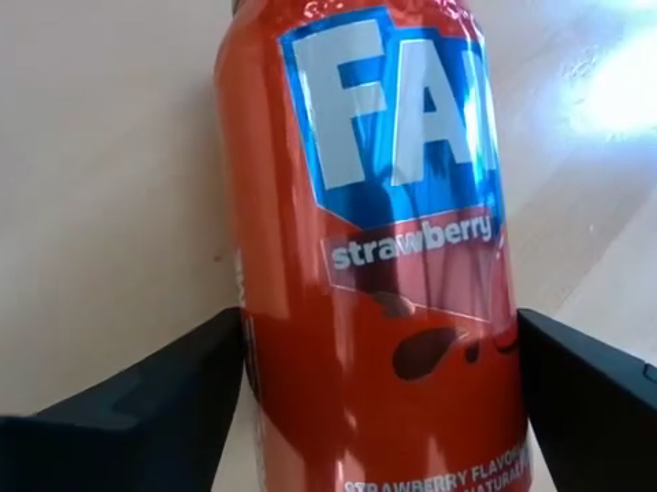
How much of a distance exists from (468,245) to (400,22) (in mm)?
41

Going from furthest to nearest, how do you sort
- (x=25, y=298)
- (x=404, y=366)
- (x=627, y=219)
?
(x=627, y=219) → (x=25, y=298) → (x=404, y=366)

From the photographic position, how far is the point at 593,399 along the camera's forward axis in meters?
0.07

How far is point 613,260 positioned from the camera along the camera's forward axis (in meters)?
0.17

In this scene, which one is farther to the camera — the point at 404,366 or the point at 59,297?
the point at 59,297

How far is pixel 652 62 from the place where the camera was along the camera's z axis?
18.4 centimetres

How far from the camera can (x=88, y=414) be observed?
2.27 inches

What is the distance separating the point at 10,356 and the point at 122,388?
0.05m

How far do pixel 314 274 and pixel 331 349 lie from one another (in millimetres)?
13

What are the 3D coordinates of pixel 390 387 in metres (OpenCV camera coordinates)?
(0.011, 0.024, 0.076)

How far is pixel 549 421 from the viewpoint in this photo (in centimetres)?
8.2

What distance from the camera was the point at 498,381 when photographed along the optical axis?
0.08m

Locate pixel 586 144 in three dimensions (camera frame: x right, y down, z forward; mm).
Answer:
(98, -39, 167)

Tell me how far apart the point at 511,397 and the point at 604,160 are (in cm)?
12.9

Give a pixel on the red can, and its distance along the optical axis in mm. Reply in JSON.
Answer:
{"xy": [370, 260], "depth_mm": 76}

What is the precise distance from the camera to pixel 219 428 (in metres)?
0.09

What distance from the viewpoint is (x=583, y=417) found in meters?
0.07

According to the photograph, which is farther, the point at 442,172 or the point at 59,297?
the point at 59,297
